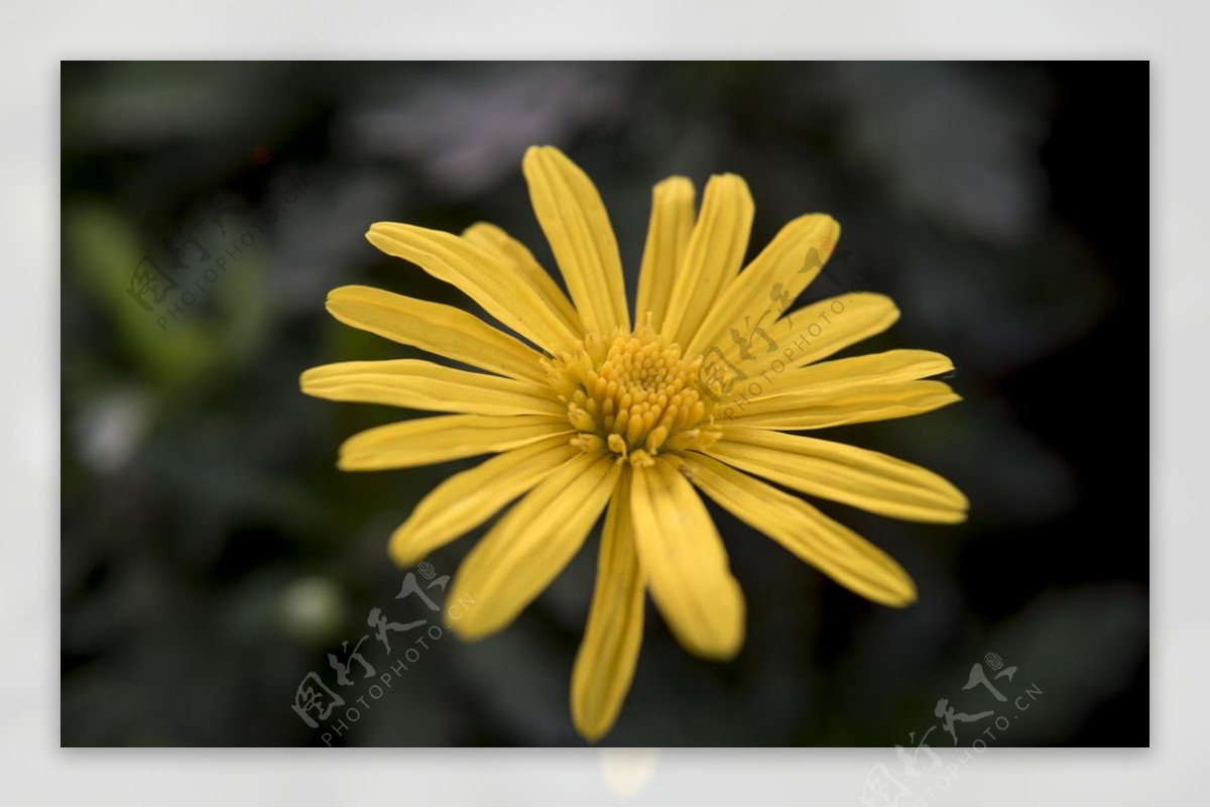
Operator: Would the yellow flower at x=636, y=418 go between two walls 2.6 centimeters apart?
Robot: No.
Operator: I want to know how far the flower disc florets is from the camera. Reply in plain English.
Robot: Looking through the camera, the flower disc florets is about 14 centimeters away.
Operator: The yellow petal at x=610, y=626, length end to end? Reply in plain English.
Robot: Lengthwise, the yellow petal at x=610, y=626 comes in at around 2 centimeters.
